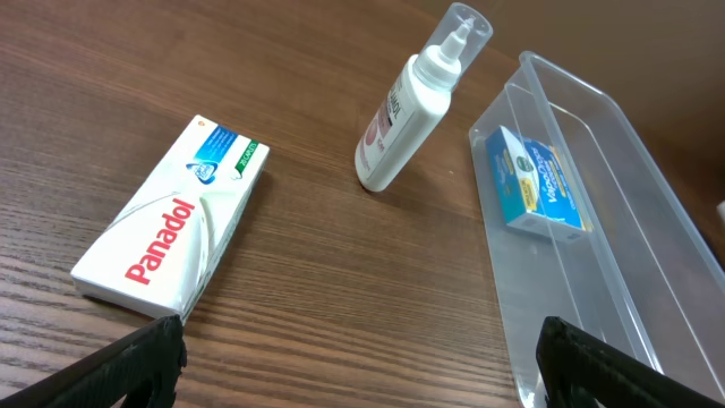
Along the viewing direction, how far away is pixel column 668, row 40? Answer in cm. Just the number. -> 58.0
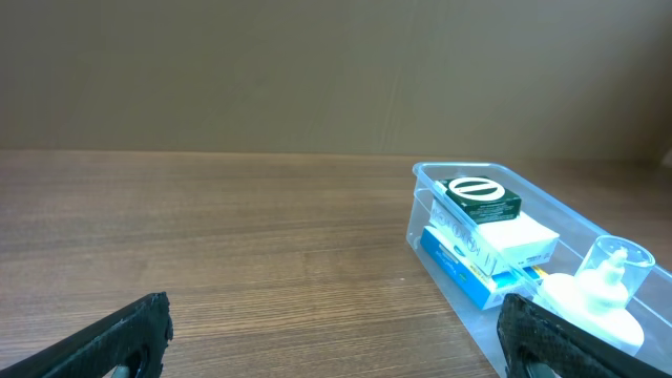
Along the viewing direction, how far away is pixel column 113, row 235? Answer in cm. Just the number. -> 37.9
